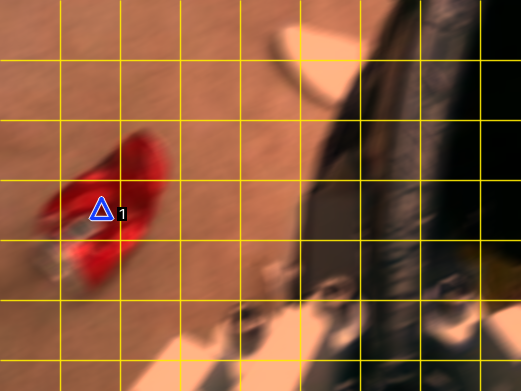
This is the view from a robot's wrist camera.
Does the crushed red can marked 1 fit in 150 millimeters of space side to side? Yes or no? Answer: yes
